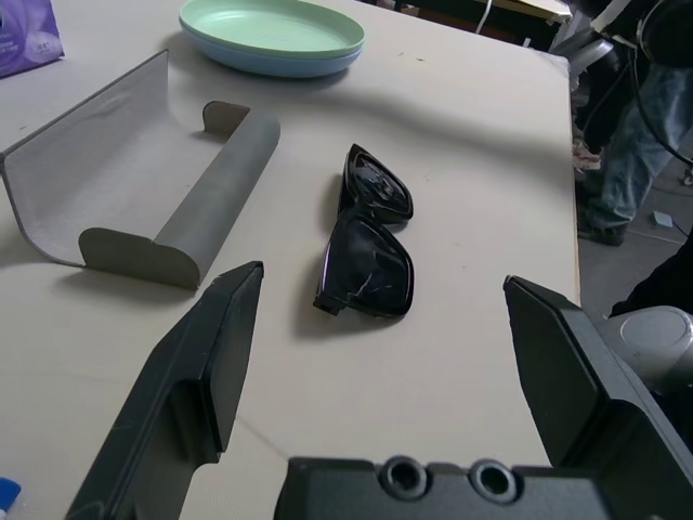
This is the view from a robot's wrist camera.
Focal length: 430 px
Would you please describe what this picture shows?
A black gripper is open over a pale tabletop holding a pair of dark sunglasses, an open grey case, stacked green and blue plates and part of a purple package, with a person's legs visible in the background.
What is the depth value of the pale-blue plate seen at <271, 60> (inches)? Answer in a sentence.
Its depth is about 15.8 in.
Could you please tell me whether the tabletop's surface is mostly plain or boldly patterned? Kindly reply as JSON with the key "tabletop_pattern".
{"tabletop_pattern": "mostly plain"}
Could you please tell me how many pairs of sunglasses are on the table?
One pair.
